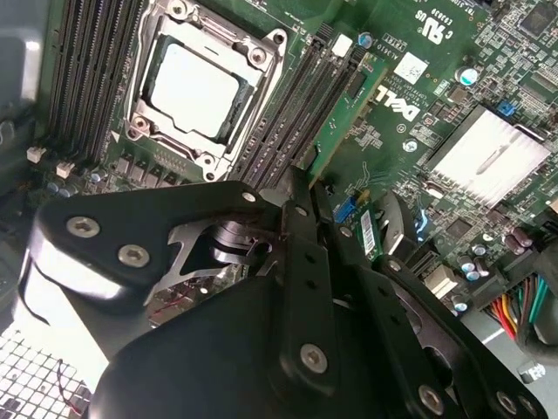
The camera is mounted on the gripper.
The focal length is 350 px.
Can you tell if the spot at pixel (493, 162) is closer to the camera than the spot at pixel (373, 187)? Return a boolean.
True
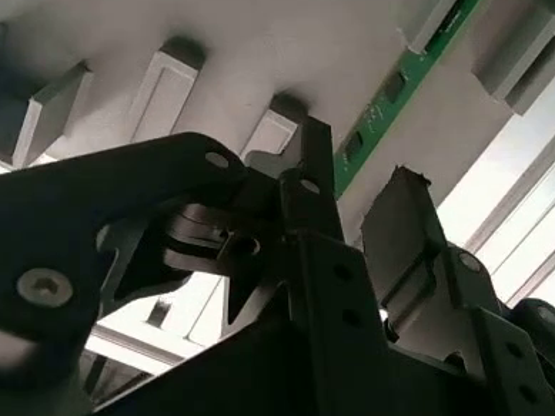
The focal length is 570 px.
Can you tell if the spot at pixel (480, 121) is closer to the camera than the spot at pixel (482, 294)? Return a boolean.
False
